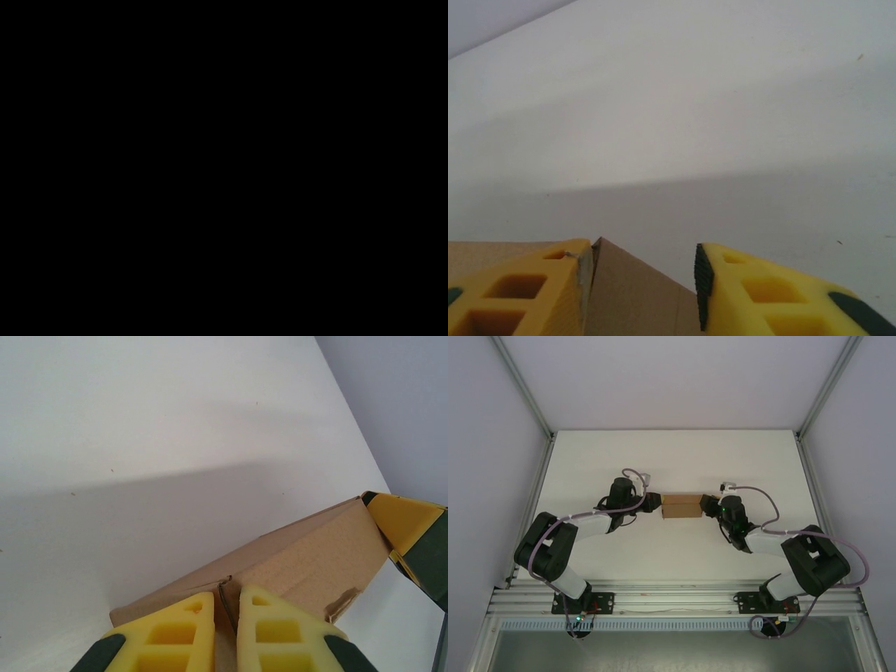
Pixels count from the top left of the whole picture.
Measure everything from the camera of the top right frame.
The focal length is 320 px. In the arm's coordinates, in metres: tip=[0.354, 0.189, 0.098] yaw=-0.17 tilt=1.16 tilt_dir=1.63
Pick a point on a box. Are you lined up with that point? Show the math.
Box: pixel (634, 295)
Going straight down, the gripper lands at: (732, 308)
Error right in the image ≈ -0.025 m
Error up in the image ≈ 0.000 m
Image right, in the arm's axes = (cos(yaw), sin(yaw)) = (cos(-0.17), sin(-0.17)) = (0.986, -0.169)
Image up, in the arm's axes = (-sin(yaw), cos(yaw)) = (0.169, 0.986)
Move = error right × image right + error up × image up = -0.025 × (0.986, -0.169) + 0.000 × (0.169, 0.986) = (-0.025, 0.004) m
New position = tip + move = (0.354, 0.189) + (-0.025, 0.004) = (0.329, 0.193) m
Distance to move = √((-0.025)² + 0.004²) = 0.025 m
Lined up (within 0.02 m)? 0.025 ≥ 0.02, so no
